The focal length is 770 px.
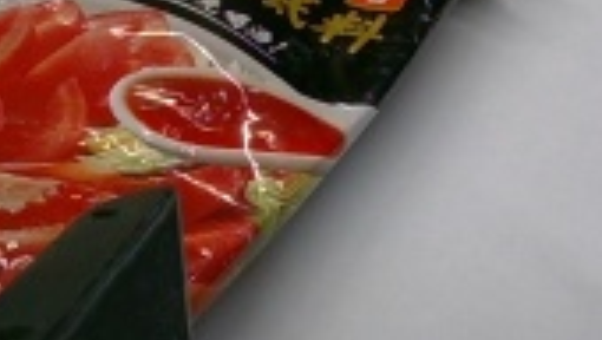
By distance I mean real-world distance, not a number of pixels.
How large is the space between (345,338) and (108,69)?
0.079 m

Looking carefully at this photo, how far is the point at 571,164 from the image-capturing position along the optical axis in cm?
19.4

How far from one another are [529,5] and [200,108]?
0.410 ft

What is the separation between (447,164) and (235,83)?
0.194ft

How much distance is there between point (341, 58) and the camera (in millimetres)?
188

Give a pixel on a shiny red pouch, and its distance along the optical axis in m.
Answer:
(1, 104), 0.170 m

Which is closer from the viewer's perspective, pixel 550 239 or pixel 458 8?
pixel 550 239

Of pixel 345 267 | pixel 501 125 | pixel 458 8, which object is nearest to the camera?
pixel 345 267

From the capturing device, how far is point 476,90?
21.5 cm

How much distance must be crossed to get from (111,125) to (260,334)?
5.4cm

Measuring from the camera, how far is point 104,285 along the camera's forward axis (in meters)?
0.076

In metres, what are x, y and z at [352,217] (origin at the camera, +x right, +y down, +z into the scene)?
(0.013, 0.012, 0.186)

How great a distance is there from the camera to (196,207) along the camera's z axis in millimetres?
154

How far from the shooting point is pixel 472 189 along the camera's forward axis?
19.0cm

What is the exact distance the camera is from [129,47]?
7.09 inches

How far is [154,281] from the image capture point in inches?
3.48

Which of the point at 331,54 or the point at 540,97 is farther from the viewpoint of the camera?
the point at 540,97

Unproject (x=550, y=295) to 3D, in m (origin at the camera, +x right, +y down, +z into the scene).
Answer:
(0.056, 0.028, 0.167)
